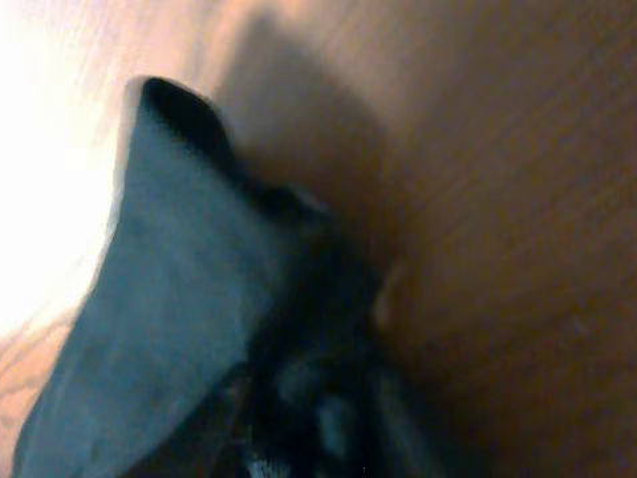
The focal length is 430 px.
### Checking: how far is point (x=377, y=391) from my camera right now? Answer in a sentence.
Point (x=377, y=391) has a depth from the camera of 8.3 cm.

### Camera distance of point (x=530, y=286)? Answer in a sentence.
The distance from the camera to point (x=530, y=286) is 7.1 cm.

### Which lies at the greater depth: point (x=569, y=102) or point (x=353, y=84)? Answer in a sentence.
Between point (x=569, y=102) and point (x=353, y=84), the object deeper in the scene is point (x=353, y=84).

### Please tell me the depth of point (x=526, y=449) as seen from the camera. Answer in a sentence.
The z-distance from the camera to point (x=526, y=449) is 7.5 cm.

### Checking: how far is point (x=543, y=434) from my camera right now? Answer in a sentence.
Point (x=543, y=434) sits 7.2 cm from the camera.

